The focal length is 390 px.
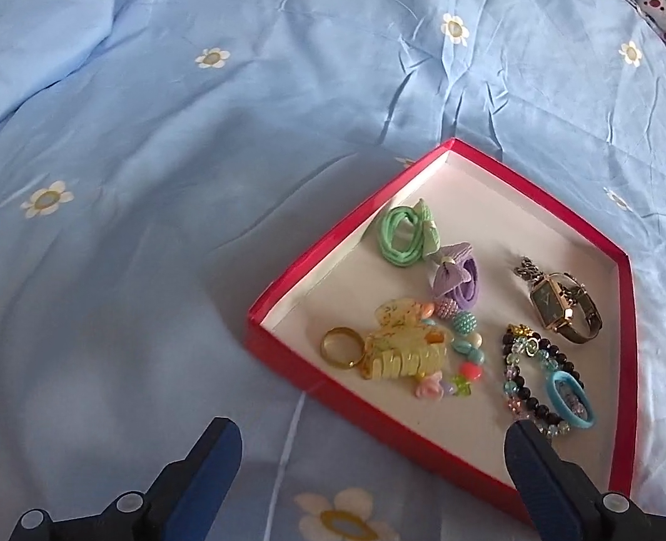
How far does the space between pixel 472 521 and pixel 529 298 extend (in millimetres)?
166

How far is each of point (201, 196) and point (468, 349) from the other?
8.13 inches

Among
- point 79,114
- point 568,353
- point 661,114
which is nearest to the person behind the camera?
point 568,353

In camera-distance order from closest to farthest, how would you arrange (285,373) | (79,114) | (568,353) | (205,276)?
(285,373) < (205,276) < (568,353) < (79,114)

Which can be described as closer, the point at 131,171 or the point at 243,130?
the point at 131,171

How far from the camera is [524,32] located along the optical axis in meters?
0.437

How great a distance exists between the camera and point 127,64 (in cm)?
43.8

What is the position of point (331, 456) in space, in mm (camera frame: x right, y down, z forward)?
(-2, 76, 146)

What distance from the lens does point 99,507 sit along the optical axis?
0.110m

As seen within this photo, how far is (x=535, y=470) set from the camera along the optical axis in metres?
0.073

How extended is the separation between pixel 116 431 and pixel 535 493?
155 mm

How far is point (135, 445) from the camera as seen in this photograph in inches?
5.16

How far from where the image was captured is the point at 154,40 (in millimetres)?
465

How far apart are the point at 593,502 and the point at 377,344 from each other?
11.8 cm

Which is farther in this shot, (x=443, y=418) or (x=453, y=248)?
(x=453, y=248)

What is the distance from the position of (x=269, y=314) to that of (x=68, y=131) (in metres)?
0.338

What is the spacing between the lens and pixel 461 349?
20.1 cm

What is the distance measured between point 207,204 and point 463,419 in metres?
0.211

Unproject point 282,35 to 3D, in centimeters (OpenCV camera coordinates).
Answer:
(-7.5, -32.2, 45.6)

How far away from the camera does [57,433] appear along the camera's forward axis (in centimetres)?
13.1

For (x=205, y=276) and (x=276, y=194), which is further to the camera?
(x=276, y=194)

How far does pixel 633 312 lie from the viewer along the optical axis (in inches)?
9.10

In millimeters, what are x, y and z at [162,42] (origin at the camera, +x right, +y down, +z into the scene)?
(-259, -347, 464)
